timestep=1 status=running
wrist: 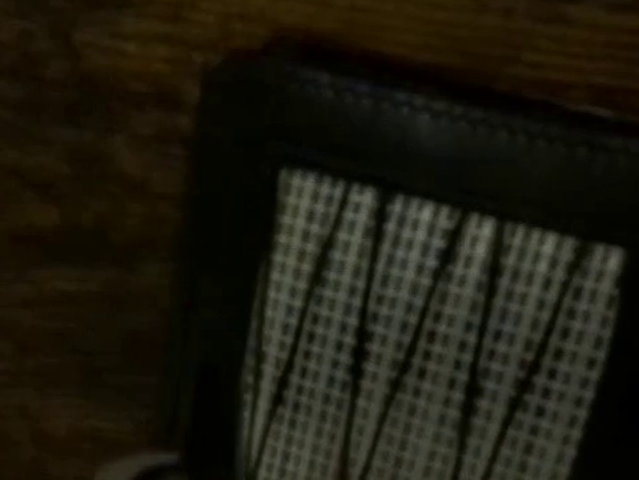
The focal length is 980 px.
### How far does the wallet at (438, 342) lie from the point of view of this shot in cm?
16.1 centimetres.

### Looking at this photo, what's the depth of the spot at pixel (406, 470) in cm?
16.8 centimetres.

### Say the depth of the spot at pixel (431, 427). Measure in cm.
16.5 centimetres.

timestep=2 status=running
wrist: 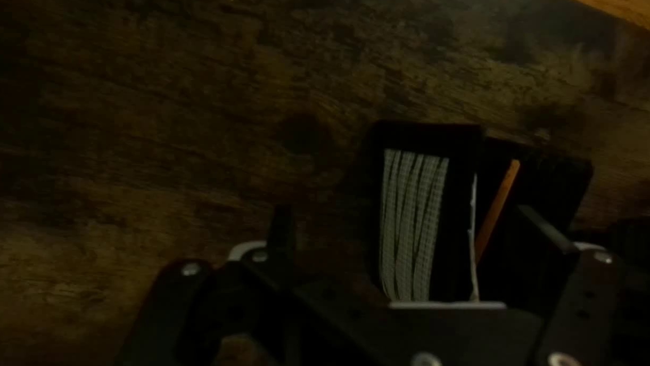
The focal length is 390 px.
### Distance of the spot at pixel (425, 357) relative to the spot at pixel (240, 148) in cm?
18.9 centimetres.

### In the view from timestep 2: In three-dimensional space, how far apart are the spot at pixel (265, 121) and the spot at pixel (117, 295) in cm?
14.2 centimetres.

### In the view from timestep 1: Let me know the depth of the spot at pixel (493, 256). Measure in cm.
15.6 centimetres.

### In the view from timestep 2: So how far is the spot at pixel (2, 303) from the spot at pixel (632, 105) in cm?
42.6 centimetres.

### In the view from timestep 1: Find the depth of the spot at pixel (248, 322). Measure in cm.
17.0 centimetres.

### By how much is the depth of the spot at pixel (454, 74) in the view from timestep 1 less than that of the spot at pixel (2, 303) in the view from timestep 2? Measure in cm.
6.3 centimetres.

